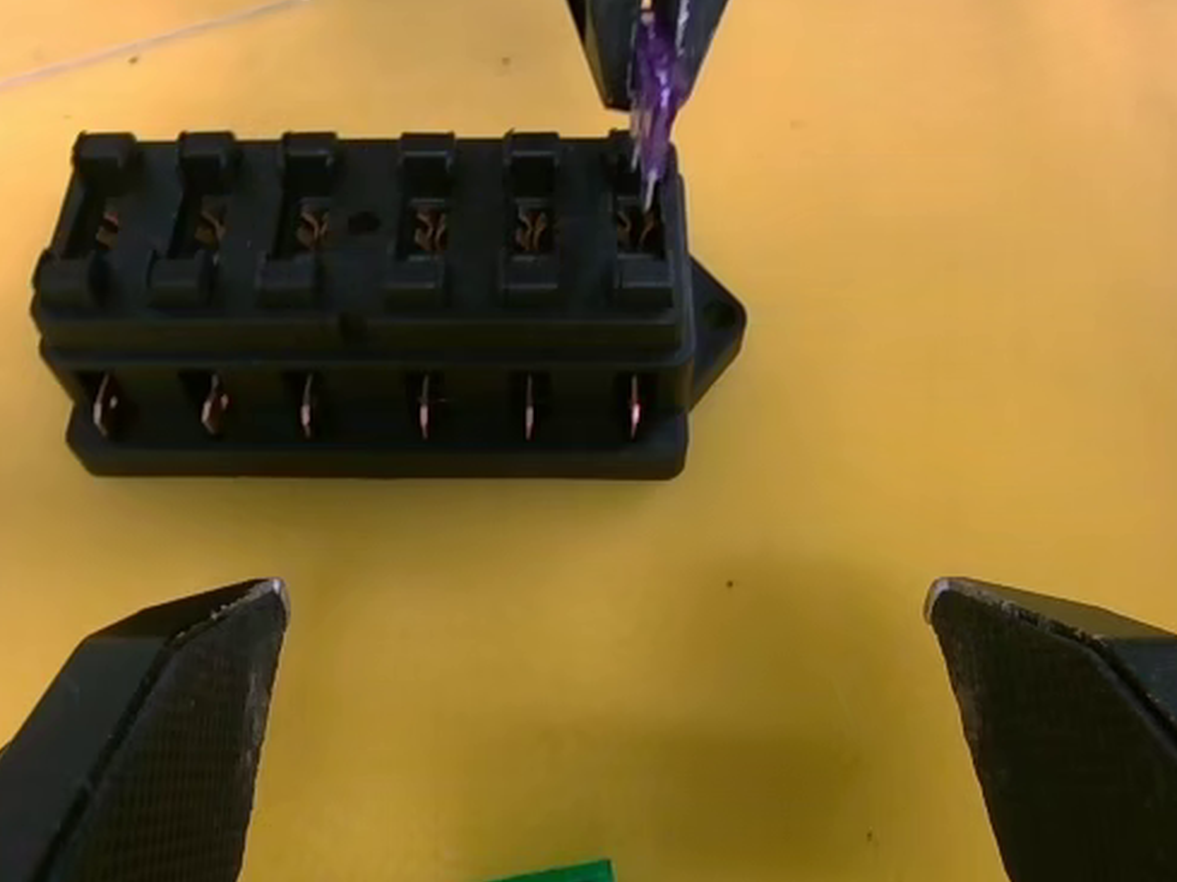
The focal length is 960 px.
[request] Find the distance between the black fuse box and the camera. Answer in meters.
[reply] 0.121 m
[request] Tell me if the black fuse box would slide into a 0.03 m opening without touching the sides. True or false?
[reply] False
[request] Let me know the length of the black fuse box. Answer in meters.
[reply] 0.096 m
